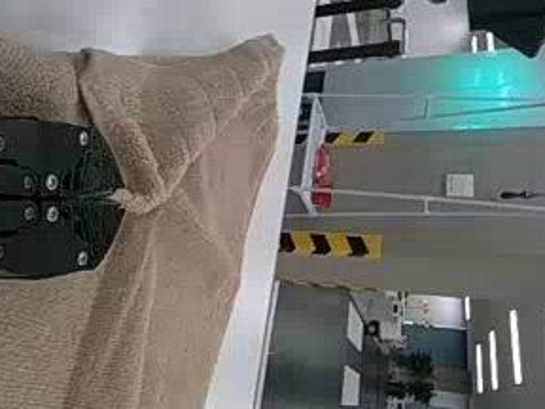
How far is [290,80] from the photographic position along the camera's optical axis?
21.70 inches

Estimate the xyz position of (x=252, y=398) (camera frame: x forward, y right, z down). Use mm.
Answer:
(444, -22, 208)

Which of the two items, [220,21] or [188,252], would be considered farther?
[220,21]

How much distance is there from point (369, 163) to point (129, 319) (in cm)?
211.6

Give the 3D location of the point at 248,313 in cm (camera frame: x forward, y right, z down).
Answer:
(43.5, -2.6, 11.4)

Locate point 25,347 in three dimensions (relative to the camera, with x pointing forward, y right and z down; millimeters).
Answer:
(181, -111, 64)

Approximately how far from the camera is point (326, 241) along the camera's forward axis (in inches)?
83.91

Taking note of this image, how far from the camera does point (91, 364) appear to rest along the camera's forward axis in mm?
211

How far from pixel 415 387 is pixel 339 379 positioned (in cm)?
845.1

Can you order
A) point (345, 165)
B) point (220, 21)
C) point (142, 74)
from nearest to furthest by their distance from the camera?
point (142, 74) → point (220, 21) → point (345, 165)

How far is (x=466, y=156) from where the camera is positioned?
6.884 ft

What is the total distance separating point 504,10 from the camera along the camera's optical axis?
1.63 metres

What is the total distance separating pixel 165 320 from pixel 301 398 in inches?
157.71

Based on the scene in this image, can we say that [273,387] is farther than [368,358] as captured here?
No

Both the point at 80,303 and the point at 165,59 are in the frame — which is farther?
the point at 165,59

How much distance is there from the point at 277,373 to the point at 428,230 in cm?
184.3

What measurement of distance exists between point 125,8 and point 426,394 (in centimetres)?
1443.5

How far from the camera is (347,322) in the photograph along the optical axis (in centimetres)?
617.7

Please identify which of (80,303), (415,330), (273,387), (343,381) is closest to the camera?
(80,303)

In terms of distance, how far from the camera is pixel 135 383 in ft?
0.76

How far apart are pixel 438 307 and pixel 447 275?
11535 mm

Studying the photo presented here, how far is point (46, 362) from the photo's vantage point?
19.1cm

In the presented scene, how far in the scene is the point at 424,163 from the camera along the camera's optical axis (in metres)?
2.15
